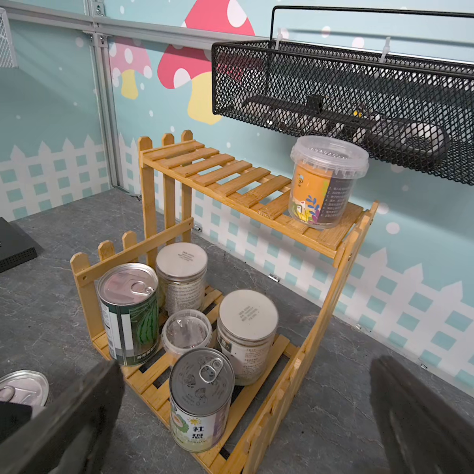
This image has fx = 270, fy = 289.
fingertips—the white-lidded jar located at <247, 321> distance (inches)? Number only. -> 11
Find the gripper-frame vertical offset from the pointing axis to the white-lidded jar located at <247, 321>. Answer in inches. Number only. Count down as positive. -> 7
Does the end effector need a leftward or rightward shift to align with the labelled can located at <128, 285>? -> left
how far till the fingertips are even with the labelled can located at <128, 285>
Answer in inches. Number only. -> 9
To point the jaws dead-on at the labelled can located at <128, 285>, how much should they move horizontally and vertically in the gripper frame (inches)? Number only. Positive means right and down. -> (-6, 5)
